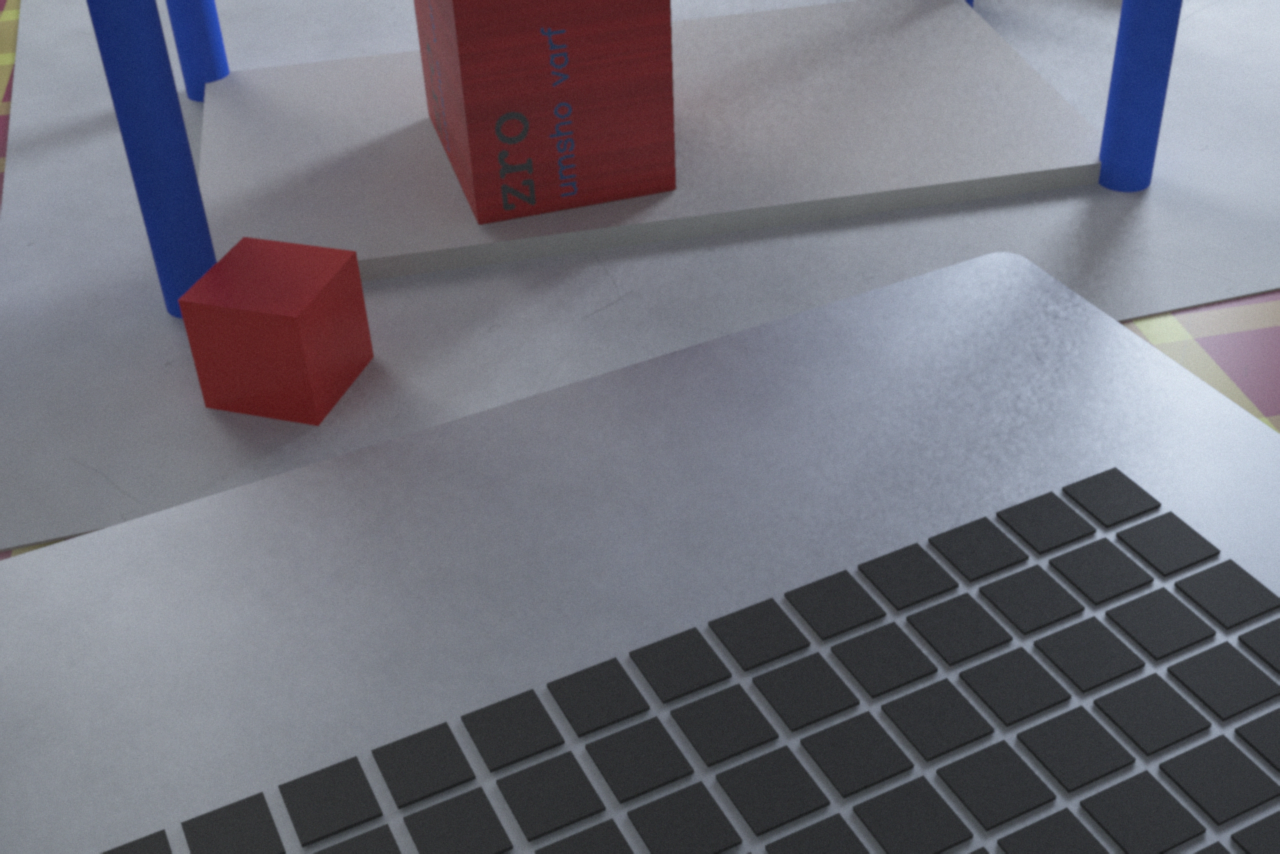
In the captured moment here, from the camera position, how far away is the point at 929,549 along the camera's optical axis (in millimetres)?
348

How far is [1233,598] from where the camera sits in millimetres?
330

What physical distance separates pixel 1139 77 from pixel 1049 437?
161 millimetres

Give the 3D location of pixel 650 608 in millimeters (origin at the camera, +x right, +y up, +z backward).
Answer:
(2, -40, -336)

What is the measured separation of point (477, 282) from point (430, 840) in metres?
0.224

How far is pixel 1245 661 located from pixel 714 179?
0.828ft

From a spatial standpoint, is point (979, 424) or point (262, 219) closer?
point (979, 424)

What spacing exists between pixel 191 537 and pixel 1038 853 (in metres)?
0.203

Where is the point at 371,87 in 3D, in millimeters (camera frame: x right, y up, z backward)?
(-101, 128, -579)

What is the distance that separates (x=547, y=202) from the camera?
490mm

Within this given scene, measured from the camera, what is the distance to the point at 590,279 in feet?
1.554

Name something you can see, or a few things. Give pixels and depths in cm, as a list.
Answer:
- cube (278, 330): 40.1 cm

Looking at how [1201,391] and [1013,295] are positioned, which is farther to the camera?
[1013,295]

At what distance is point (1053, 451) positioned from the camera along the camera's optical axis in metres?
0.376

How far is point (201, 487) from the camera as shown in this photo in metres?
0.397

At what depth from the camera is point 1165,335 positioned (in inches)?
17.24

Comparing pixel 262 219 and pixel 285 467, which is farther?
pixel 262 219

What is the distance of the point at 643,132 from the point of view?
0.486m
